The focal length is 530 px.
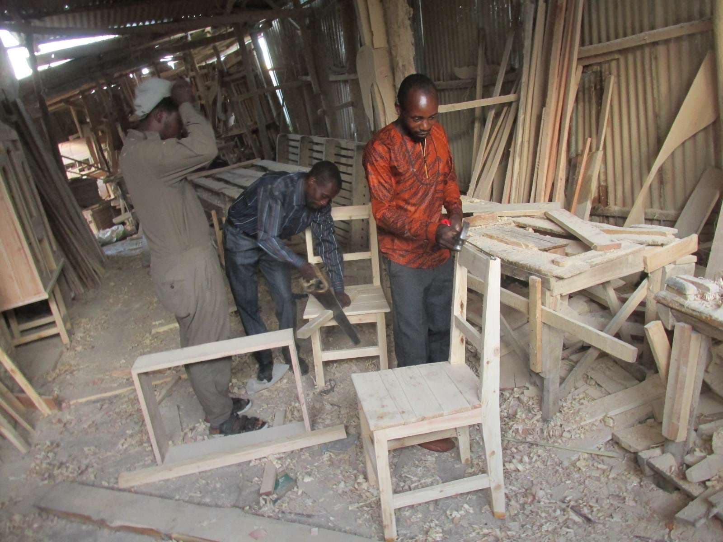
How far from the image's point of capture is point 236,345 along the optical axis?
2922 mm

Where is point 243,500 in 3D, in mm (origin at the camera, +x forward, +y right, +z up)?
(2805, -624, -1211)

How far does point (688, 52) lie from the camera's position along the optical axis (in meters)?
3.56

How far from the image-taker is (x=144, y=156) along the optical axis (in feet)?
8.71

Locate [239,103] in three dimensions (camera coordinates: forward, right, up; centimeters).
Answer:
(1135, -260, 358)

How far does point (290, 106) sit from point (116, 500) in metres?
7.80

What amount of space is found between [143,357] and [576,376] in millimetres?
2481

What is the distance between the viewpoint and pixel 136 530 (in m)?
2.66

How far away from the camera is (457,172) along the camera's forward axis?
6.19 m

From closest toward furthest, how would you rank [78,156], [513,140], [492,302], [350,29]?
[492,302] < [513,140] < [350,29] < [78,156]

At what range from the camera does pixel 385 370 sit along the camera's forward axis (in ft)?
8.69

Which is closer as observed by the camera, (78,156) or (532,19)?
(532,19)

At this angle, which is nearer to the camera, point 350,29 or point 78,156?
point 350,29

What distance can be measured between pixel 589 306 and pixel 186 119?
2.69 m

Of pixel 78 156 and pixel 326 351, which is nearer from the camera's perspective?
pixel 326 351

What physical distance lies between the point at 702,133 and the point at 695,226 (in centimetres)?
63

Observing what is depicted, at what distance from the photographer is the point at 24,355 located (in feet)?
16.0

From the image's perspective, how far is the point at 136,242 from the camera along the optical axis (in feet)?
30.7

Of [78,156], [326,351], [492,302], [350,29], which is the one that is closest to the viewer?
[492,302]

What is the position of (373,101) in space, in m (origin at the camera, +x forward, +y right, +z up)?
(3.97, 0.09, 1.27)

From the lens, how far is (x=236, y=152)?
11750mm

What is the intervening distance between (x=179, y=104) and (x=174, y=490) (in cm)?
209

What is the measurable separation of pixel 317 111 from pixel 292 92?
837 mm
